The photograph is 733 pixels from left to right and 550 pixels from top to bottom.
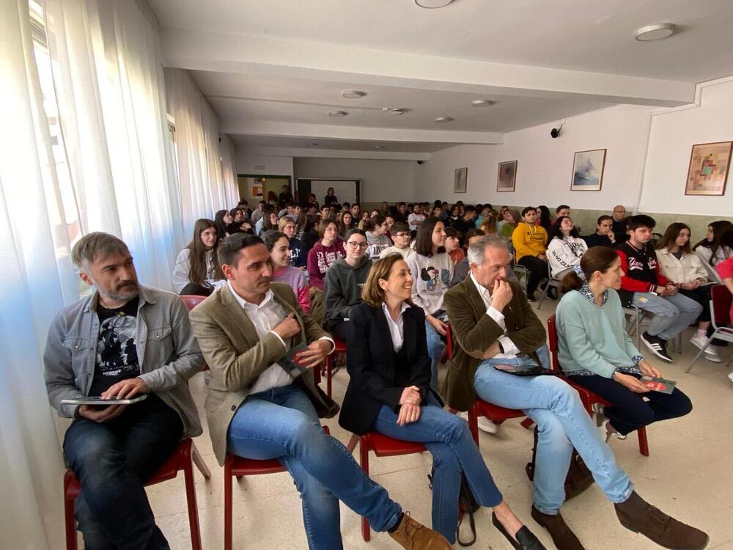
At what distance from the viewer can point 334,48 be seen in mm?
3730

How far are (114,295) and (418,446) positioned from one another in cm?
139

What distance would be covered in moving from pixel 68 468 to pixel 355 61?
3939 mm

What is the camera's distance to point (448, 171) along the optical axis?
1160 centimetres

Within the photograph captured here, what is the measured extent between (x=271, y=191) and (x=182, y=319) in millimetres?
11760

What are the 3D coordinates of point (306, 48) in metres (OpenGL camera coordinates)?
(-0.60, 2.26, -3.66)

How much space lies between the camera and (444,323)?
8.54 feet

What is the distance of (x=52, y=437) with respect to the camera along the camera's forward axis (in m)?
1.51

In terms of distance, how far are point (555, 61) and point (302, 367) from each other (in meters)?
4.46

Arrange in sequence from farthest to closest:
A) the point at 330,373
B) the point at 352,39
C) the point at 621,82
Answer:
the point at 621,82 > the point at 352,39 > the point at 330,373

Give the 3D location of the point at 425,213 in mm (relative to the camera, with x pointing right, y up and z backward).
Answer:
(1705, 1789, -10602)

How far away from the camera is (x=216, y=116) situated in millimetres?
7305

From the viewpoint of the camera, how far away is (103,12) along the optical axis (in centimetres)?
214

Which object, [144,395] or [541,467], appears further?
[541,467]

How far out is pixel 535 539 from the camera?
1483 mm

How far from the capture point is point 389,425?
158cm

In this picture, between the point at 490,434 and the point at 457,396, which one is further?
the point at 490,434

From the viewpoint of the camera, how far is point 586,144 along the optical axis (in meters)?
6.81

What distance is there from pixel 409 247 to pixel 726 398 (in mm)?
2724

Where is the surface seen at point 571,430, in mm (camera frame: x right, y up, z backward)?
(904, -687, -1619)

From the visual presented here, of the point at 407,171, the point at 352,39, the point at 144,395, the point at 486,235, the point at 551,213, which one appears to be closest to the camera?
the point at 144,395

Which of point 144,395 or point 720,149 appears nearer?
point 144,395

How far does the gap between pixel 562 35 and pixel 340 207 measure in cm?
706
